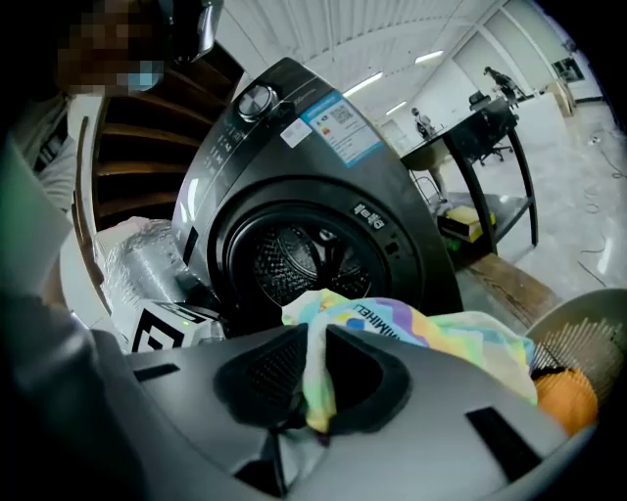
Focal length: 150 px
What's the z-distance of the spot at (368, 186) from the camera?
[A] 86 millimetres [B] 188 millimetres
B
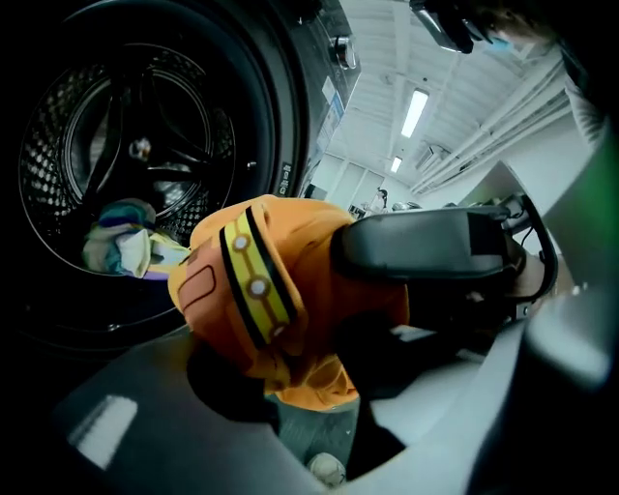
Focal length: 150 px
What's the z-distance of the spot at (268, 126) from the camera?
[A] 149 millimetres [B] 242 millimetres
A
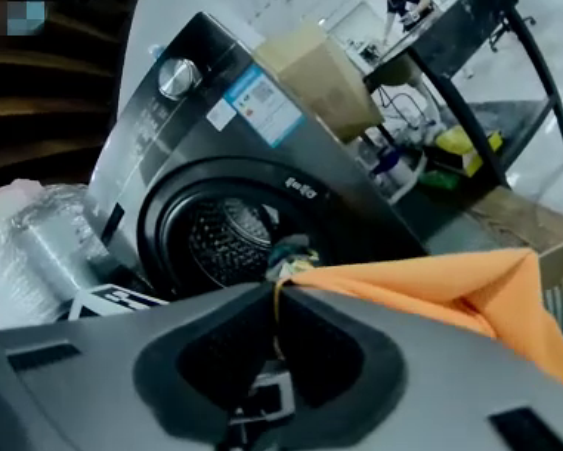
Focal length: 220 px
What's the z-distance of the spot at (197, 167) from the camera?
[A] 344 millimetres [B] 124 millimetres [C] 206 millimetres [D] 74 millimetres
A
